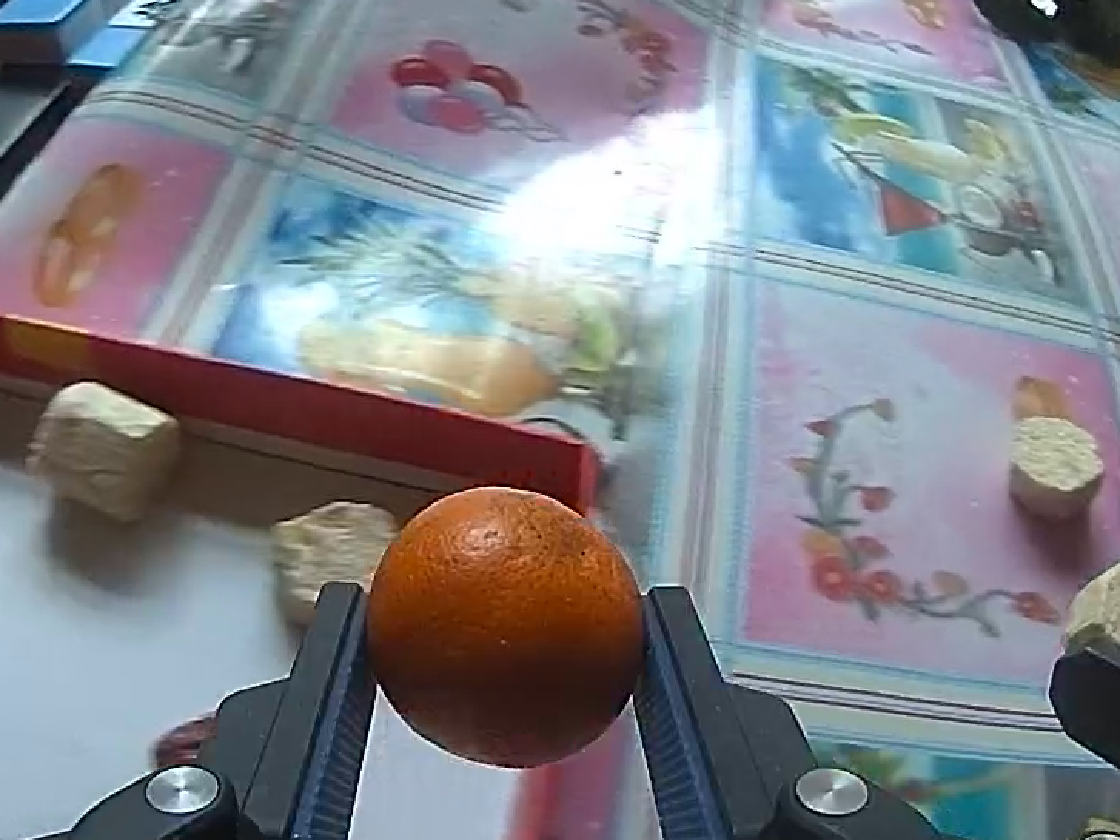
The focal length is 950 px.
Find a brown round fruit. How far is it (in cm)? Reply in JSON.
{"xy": [498, 604], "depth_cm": 10.3}
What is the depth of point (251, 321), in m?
0.262
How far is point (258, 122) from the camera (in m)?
0.296
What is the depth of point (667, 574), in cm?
22.0
